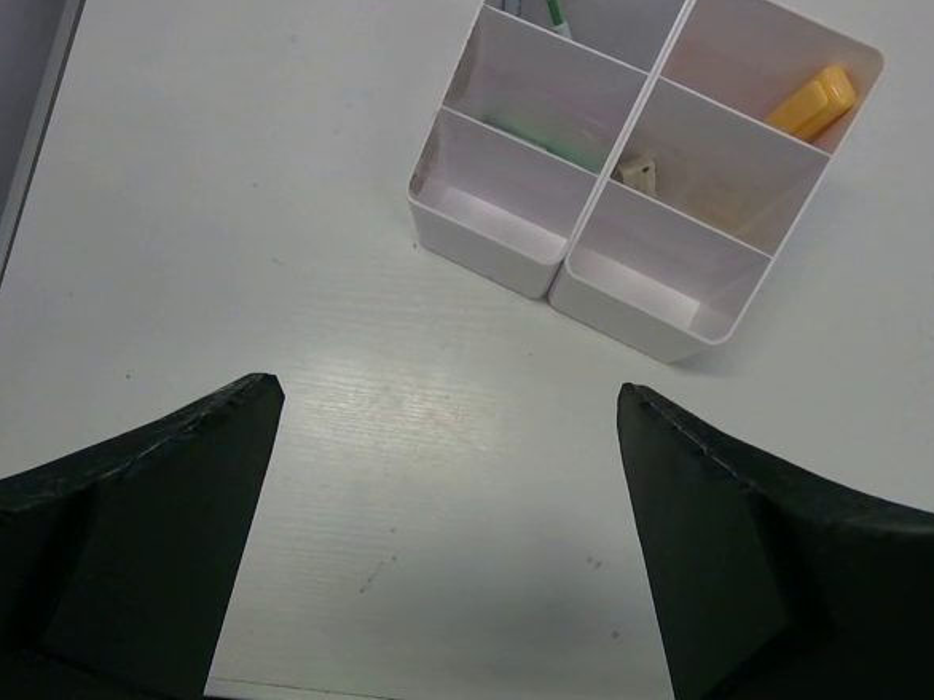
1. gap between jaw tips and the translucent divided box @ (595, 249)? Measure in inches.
11 inches
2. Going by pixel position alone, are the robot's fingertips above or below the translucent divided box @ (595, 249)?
below
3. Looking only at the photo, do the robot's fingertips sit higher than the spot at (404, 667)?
yes
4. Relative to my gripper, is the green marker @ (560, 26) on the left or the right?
right
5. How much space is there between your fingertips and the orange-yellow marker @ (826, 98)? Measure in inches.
11 inches
